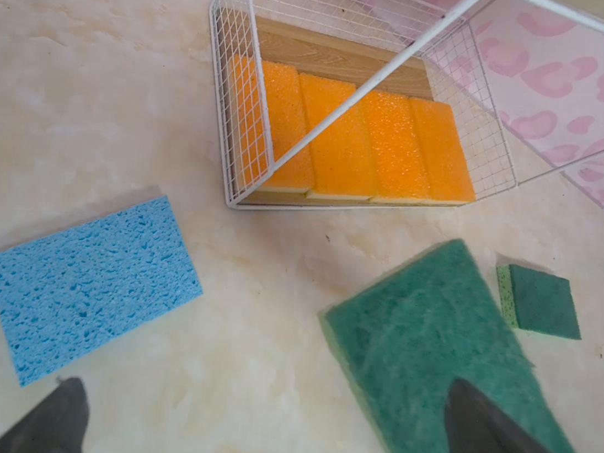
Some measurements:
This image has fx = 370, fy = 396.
<question>If someone said the camera shows the blue sponge located at column 94, row 279 on the gripper's right, would you disagree or agree?</question>
<answer>Disagree</answer>
<question>From the camera's view, which side of the orange sponge located at column 432, row 113, left or right, is farther from the gripper?</question>
<answer>Right</answer>
<question>On a round trip from its current spot to the blue sponge located at column 94, row 279 and back, does the gripper's outbound leg head left in the camera view?</question>
<answer>Yes</answer>
<question>If a ripple spread out evenly in all directions from the camera, which object would it pass second, the orange sponge located at column 432, row 113 or the blue sponge located at column 94, row 279?</question>
<answer>The orange sponge</answer>
